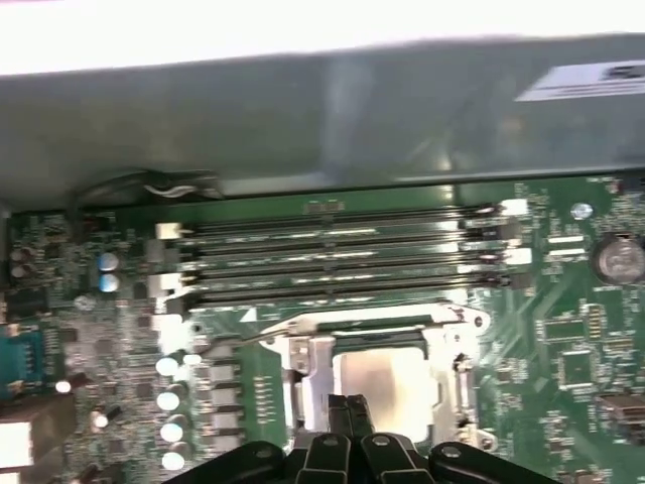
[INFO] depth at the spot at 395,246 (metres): 0.178
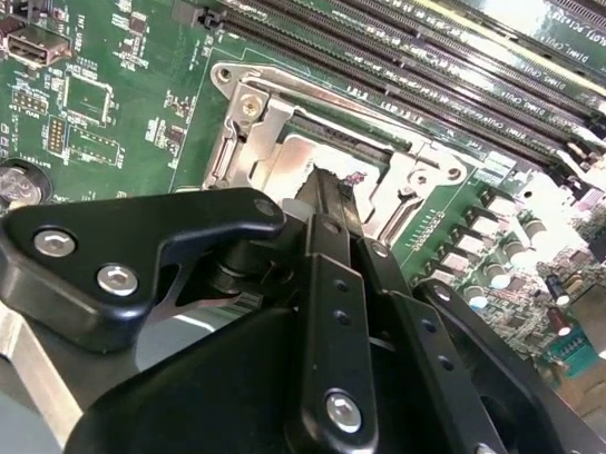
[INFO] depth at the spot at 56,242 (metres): 0.072
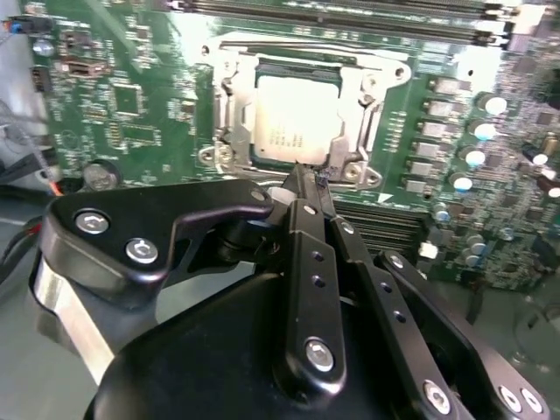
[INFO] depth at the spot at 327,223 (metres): 0.126
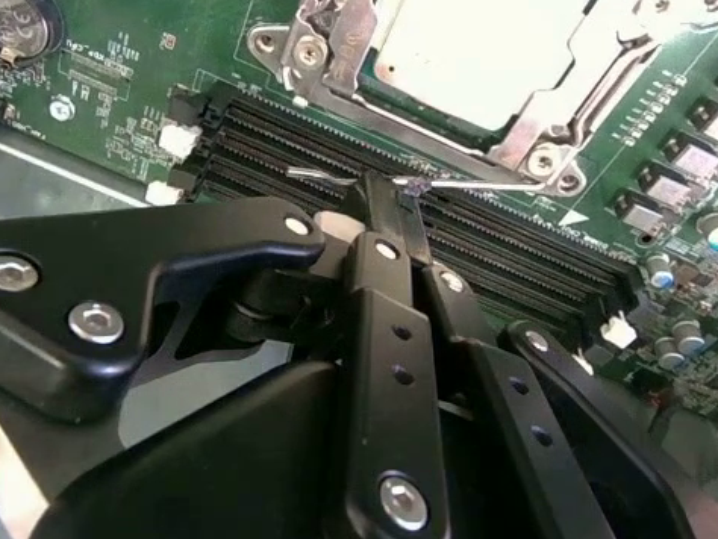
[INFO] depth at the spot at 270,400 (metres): 0.079
